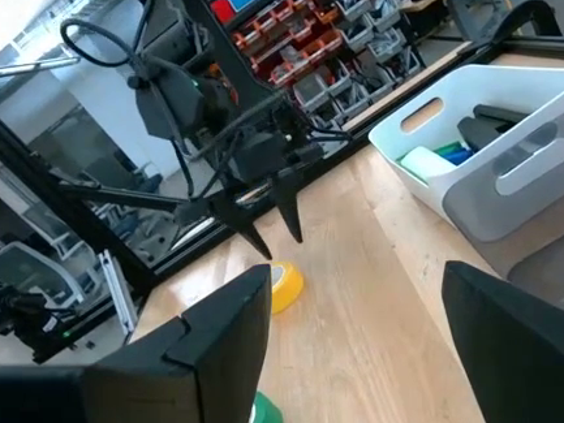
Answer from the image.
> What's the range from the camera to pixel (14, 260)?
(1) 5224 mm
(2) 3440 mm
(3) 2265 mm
(2) 3440 mm
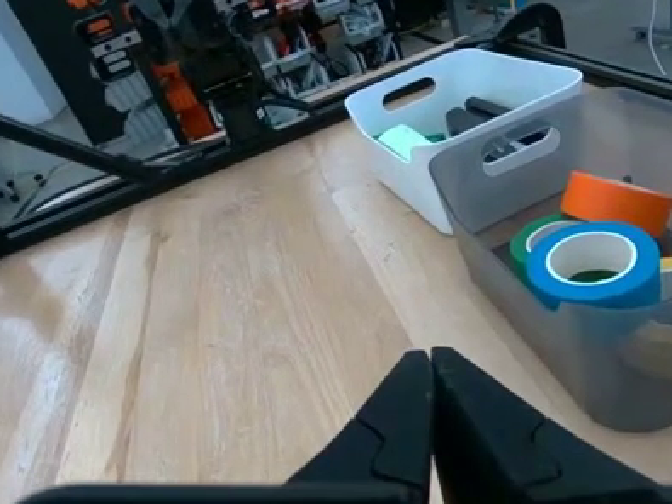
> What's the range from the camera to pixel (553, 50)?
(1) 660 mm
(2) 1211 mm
(1) 660 mm
